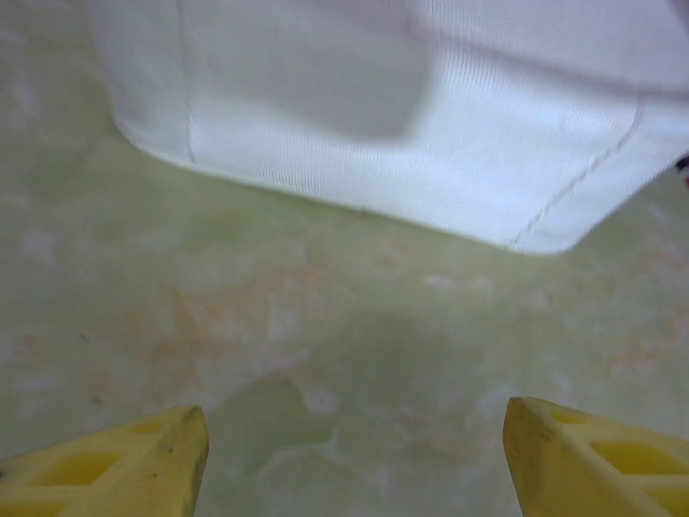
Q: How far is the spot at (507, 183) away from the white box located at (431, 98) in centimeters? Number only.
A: 5.3
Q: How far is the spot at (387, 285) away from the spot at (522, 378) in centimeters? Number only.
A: 6.9
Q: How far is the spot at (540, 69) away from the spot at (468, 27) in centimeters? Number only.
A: 2.8
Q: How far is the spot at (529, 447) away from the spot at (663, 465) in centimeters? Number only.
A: 2.2
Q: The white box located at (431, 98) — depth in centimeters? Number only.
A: 14.4
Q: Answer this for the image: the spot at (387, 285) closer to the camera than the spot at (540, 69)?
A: No.
